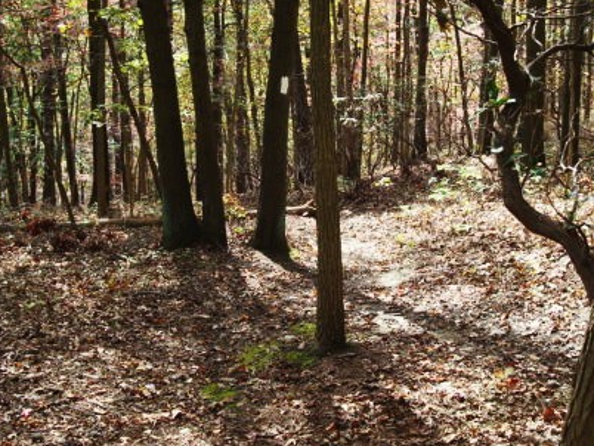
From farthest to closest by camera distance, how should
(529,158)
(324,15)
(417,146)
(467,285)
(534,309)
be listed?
(417,146)
(467,285)
(534,309)
(324,15)
(529,158)

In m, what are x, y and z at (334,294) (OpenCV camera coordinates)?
(0.39, 0.73, 6.86)

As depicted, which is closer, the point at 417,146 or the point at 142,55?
the point at 142,55

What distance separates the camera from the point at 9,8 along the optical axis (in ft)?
56.1

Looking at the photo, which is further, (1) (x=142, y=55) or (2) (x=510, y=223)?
(1) (x=142, y=55)

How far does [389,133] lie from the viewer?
16.7 m

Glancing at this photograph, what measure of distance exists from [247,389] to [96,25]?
11750mm

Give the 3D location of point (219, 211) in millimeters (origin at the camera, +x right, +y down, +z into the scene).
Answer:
(-1322, -196, 11247)

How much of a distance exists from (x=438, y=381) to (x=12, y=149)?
24.8 m

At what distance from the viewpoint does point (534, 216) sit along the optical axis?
3.79m

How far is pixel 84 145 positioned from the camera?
32919mm

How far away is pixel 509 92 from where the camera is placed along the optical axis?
396 cm

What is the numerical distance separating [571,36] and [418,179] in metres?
6.89

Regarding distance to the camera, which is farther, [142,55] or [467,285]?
[142,55]

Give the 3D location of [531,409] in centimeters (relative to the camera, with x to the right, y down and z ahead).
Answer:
(193, 153, 554)

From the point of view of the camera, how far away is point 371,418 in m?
5.75

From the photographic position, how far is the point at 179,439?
5813 millimetres

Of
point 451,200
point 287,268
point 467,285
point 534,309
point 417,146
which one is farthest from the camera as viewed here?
point 417,146

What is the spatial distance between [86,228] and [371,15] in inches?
496

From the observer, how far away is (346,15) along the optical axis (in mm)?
15458

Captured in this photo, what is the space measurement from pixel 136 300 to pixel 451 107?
746 inches

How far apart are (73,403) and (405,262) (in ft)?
19.4

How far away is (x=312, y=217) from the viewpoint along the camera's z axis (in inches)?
595
